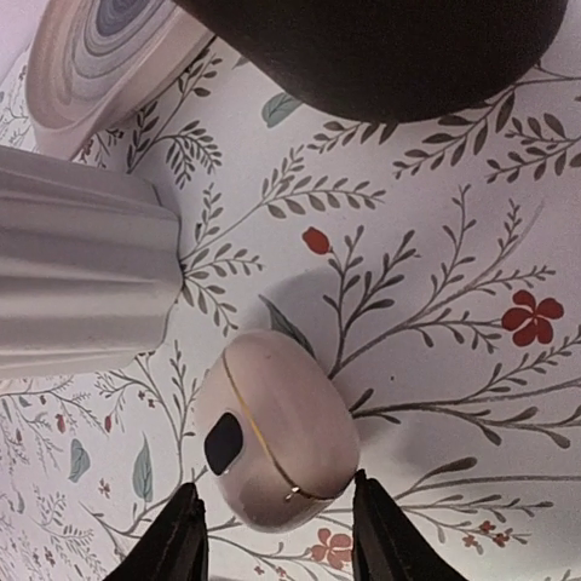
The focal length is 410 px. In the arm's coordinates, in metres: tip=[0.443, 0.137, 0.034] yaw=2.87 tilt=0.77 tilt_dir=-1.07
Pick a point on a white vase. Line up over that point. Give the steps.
White vase: pixel (30, 265)
Going straight down, the gripper lands at: (278, 499)
Offset right in the image: about -0.052 m
Offset up in the image: about 0.060 m
Image right, in the arm's axes = (cos(yaw), sin(yaw)) = (cos(2.87), sin(2.87)) = (-0.963, 0.268)
Image up, in the arm's axes = (-sin(yaw), cos(yaw)) = (-0.268, -0.963)
Move = offset right * image right + offset up * image up = -0.052 * (-0.963, 0.268) + 0.060 * (-0.268, -0.963) = (0.034, -0.072) m
New position = tip + move = (0.443, 0.137) + (0.034, -0.072) = (0.477, 0.065) m
Length of the move = sqrt(0.034^2 + (-0.072)^2) = 0.080 m
Already lined up (within 0.02 m)? 0.080 >= 0.02, so no
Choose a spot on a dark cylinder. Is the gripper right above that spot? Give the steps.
Dark cylinder: pixel (390, 61)
Going straight down, the gripper lands at: (278, 499)
Offset right in the image: about 0.036 m
Offset up in the image: about 0.097 m
Image right, in the arm's axes = (cos(yaw), sin(yaw)) = (cos(2.87), sin(2.87)) = (-0.963, 0.268)
Image up, in the arm's axes = (-sin(yaw), cos(yaw)) = (-0.268, -0.963)
Move = offset right * image right + offset up * image up = 0.036 * (-0.963, 0.268) + 0.097 * (-0.268, -0.963) = (-0.061, -0.084) m
New position = tip + move = (0.443, 0.137) + (-0.061, -0.084) = (0.382, 0.053) m
Length of the move = sqrt((-0.061)^2 + (-0.084)^2) = 0.104 m
Lined up (within 0.02 m)? 0.104 >= 0.02, so no
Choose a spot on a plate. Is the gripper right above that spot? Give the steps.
Plate: pixel (105, 55)
Going straight down, the gripper lands at: (278, 499)
Offset right in the image: about -0.108 m
Offset up in the image: about 0.181 m
Image right, in the arm's axes = (cos(yaw), sin(yaw)) = (cos(2.87), sin(2.87)) = (-0.963, 0.268)
Image up, in the arm's axes = (-sin(yaw), cos(yaw)) = (-0.268, -0.963)
Move = offset right * image right + offset up * image up = -0.108 * (-0.963, 0.268) + 0.181 * (-0.268, -0.963) = (0.055, -0.203) m
New position = tip + move = (0.443, 0.137) + (0.055, -0.203) = (0.498, -0.066) m
Length of the move = sqrt(0.055^2 + (-0.203)^2) = 0.210 m
Lined up (within 0.02 m)? 0.210 >= 0.02, so no
